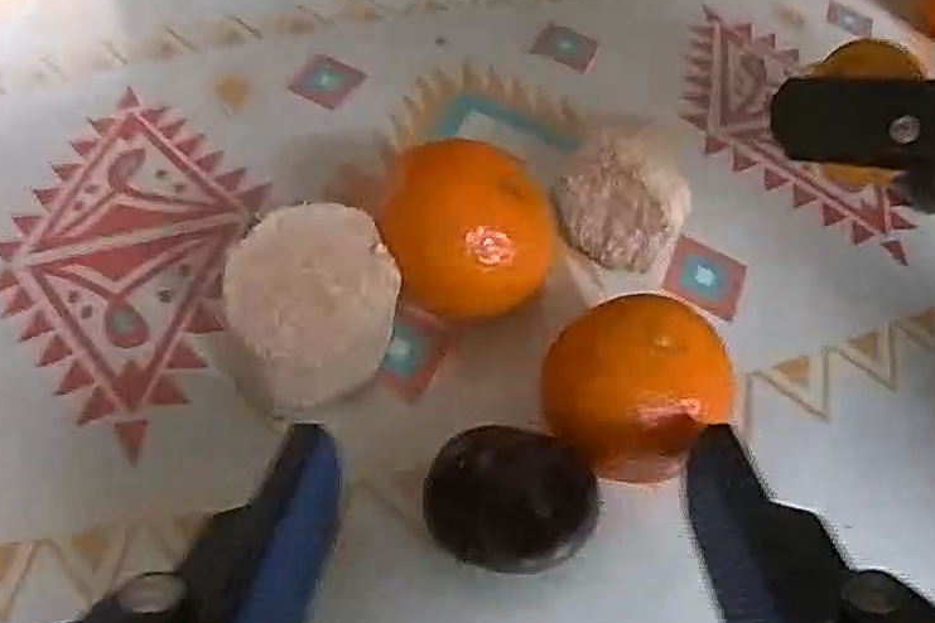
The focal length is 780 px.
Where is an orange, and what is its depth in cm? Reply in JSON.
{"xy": [470, 233], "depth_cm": 13.8}
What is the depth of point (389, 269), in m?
0.138
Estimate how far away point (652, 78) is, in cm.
22.0
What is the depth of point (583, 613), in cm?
12.3
